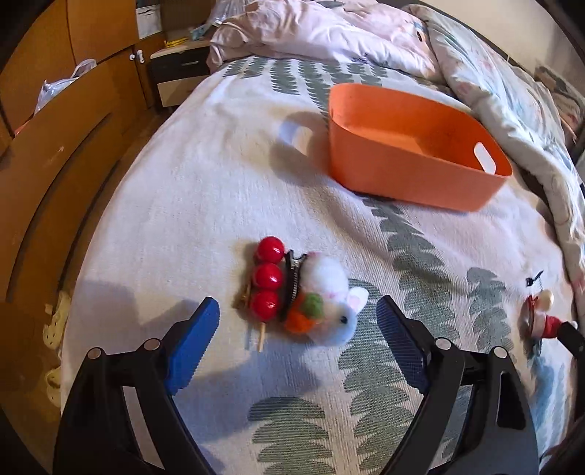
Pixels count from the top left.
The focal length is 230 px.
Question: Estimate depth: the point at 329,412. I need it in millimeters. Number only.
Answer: 106

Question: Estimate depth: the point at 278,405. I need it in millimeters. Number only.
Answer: 107

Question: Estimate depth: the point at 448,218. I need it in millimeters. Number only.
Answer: 188

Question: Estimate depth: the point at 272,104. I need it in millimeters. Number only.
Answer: 270

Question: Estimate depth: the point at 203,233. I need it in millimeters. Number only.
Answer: 159

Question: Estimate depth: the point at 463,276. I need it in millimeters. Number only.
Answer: 142

